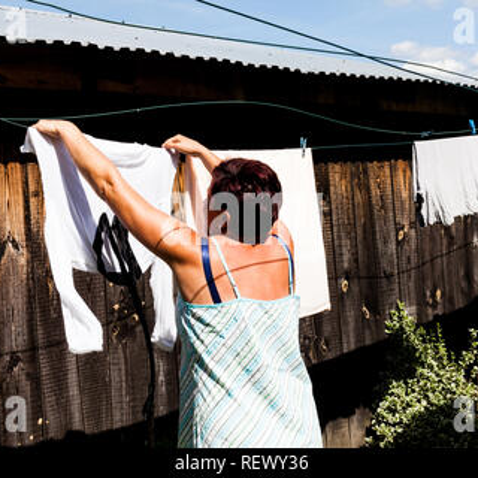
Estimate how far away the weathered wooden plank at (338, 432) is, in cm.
613.7
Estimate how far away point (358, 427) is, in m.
6.324
